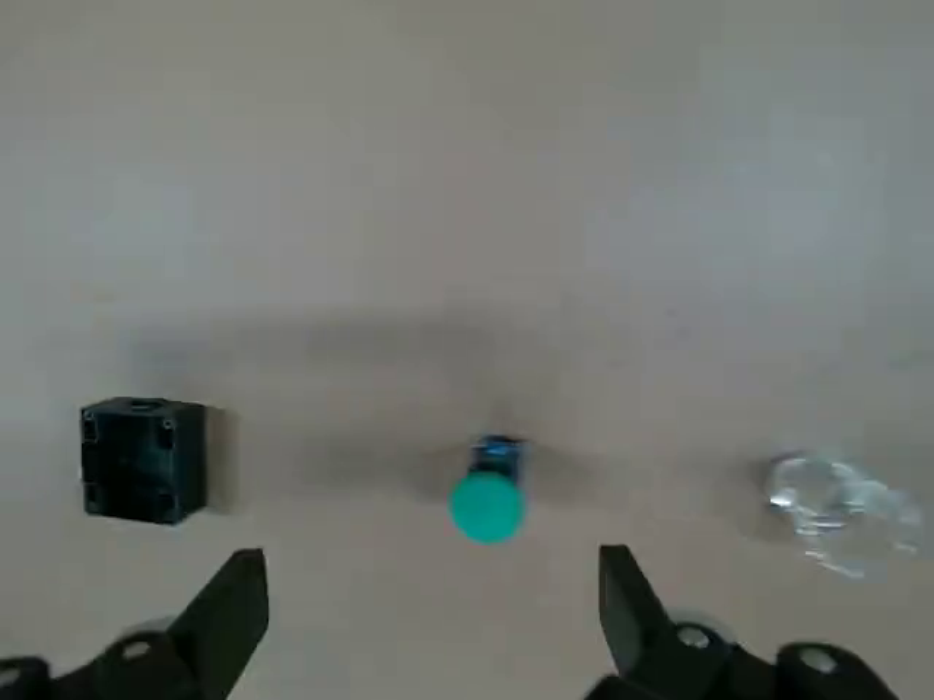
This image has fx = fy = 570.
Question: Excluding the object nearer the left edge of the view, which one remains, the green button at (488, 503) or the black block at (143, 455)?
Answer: the green button

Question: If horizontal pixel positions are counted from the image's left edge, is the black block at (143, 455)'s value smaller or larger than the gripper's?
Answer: smaller

